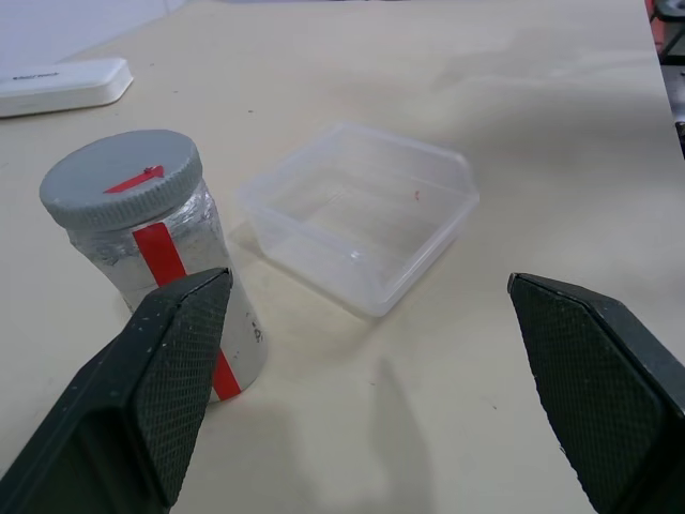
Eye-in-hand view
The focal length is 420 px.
The depth of the lid near (121,180) is 13 cm.
The scene depth at the point at (253,371) is 20 cm.
Of the box near (364,215) and the point at (330,338), nearest the camera position is the point at (330,338).
Of the point at (603,357) and the point at (448,82), the one farther from the camera is the point at (448,82).
The scene depth at the point at (245,244) is 28 cm.
The range from the camera to the point at (147,443) is 6 cm.
From the lens, the point at (639,496) is about 6 cm away.
